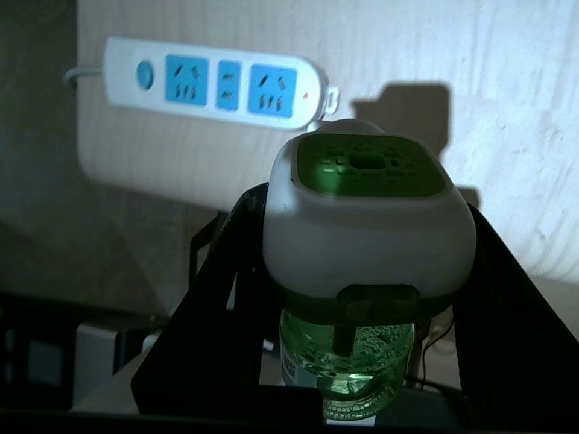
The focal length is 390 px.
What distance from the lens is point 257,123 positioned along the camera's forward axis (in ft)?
1.001

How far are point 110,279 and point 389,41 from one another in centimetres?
128.9

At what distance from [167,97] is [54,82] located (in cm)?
108.6

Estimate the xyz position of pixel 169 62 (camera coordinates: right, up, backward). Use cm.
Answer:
(-9.5, 12.4, -32.1)

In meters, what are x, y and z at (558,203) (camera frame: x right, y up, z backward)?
(0.202, 0.010, -0.274)

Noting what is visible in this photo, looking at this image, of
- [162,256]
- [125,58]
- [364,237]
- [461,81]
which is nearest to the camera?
[364,237]

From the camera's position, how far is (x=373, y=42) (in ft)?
0.940

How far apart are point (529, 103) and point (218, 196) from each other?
0.258 meters

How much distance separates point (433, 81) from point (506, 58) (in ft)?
0.173

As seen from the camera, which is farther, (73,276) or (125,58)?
(73,276)

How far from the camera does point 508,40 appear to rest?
0.262m

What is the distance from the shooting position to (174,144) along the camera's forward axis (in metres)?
0.347

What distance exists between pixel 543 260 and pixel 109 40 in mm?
394

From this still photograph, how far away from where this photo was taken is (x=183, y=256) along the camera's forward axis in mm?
1225

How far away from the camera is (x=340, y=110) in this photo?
304 mm

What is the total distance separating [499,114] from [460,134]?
3.0cm

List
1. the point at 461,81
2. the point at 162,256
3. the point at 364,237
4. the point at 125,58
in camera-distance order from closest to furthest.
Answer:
the point at 364,237
the point at 461,81
the point at 125,58
the point at 162,256

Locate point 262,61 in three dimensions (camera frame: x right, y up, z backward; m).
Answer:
(-0.020, 0.120, -0.303)

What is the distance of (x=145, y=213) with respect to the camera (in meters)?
1.223

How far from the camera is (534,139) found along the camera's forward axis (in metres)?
0.270

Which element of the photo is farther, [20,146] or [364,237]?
[20,146]

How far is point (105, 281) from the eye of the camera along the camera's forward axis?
134.4 cm

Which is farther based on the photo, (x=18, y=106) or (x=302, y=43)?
(x=18, y=106)
